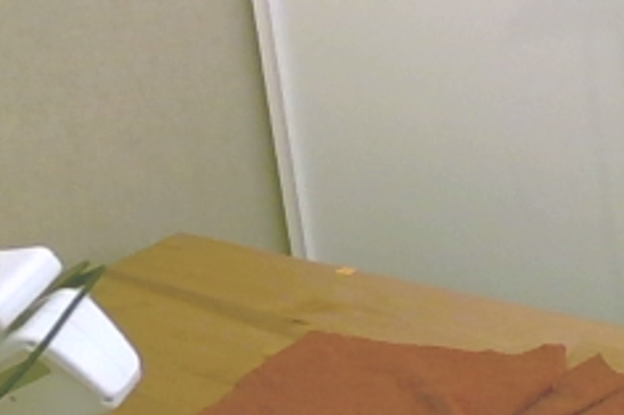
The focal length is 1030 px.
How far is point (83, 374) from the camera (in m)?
0.61
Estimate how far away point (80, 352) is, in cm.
61.6
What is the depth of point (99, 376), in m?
0.62
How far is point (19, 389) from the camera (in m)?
0.65
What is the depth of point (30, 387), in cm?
64.4
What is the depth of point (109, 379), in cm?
62.1
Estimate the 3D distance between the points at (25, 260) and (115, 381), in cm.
9.6
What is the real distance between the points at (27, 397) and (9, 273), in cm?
8.2
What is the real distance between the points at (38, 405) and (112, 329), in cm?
7.1
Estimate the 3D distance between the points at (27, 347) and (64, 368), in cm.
2.6
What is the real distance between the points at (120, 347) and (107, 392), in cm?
3.0
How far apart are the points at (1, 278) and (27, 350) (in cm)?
4.6
